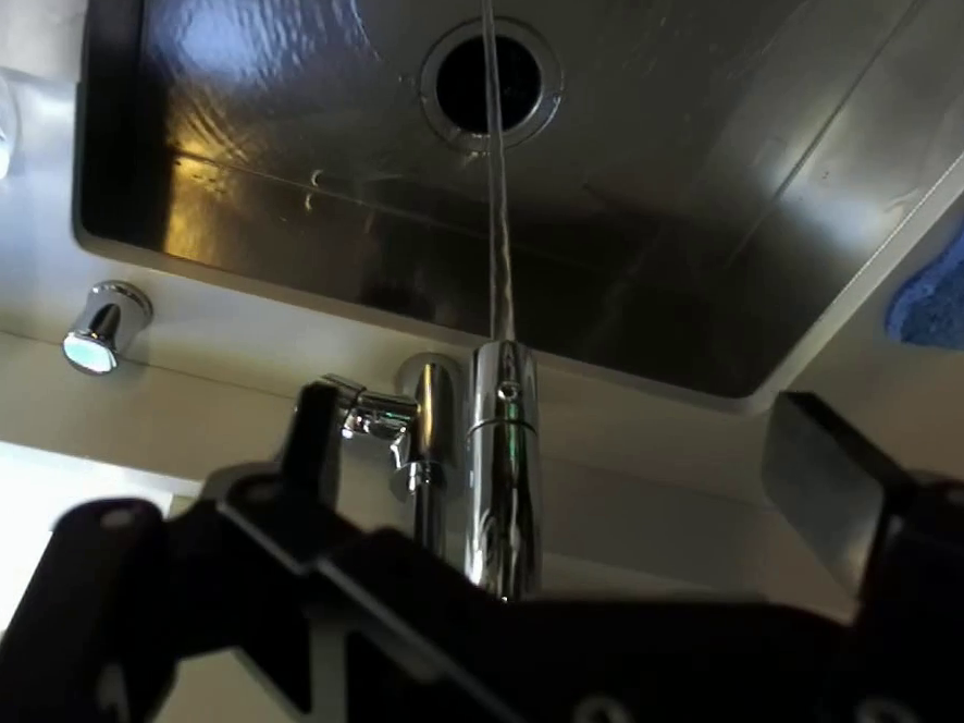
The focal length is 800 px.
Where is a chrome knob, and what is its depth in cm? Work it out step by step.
Location: (108, 325)
Edges: (75, 366), (135, 286)
Size in pixels = √((135 - 75)² + (366 - 286)²) = 100 px
True size ≈ 7.1 cm
Distance = focal length × true size / size in pixels = 800 × 7.1 / 100 = 56.8 cm
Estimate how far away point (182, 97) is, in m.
0.668
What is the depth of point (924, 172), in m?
0.671
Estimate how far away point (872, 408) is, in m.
0.654
